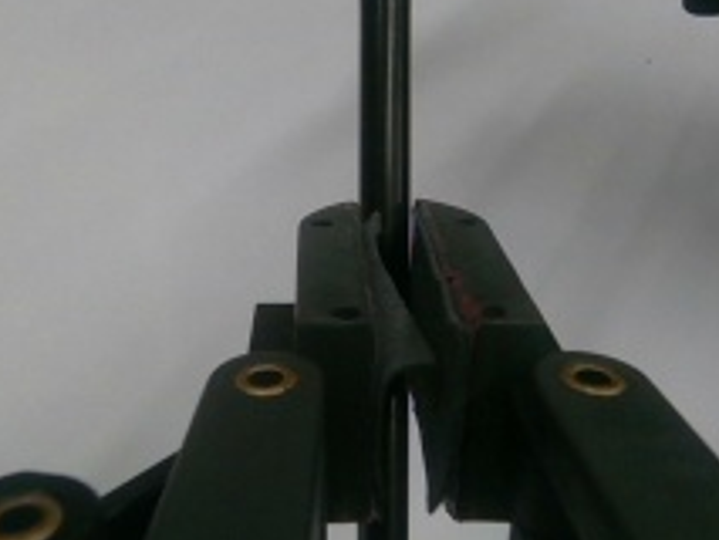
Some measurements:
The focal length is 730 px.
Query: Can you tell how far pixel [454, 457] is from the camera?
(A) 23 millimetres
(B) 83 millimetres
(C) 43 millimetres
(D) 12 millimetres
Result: (B)
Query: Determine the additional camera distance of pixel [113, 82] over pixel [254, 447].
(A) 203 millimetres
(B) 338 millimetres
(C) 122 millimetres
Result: (A)
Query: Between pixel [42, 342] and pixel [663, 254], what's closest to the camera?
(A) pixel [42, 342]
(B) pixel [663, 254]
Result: (A)
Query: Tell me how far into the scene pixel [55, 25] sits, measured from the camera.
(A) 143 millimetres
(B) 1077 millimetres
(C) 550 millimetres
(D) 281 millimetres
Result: (D)
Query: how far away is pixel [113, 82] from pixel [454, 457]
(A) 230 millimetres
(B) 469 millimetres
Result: (A)
